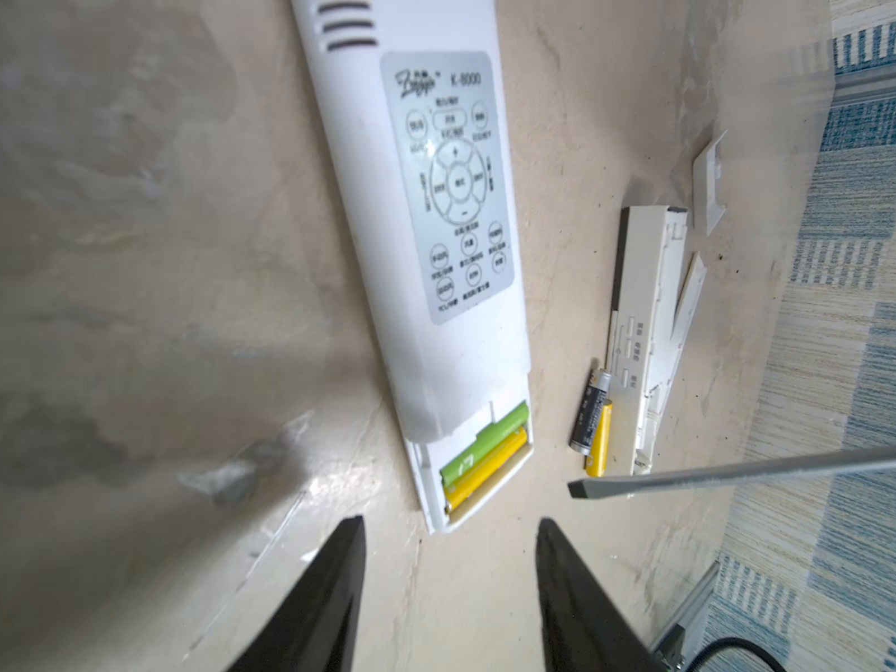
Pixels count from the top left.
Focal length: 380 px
Input: So to get the yellow battery at x=474, y=477 to the dark battery at x=593, y=400, are we moving it closer to the camera or farther from the camera?
[A] closer
[B] farther
Output: B
Input: Tell me if the gripper is on the right or left side of the dark battery at x=593, y=400 as shown in the photo.
[A] right
[B] left
Output: B
Input: In this shot from the gripper camera, is the yellow battery misaligned by more than 4.2 cm from the direction the gripper points?
[A] No
[B] Yes
Output: A
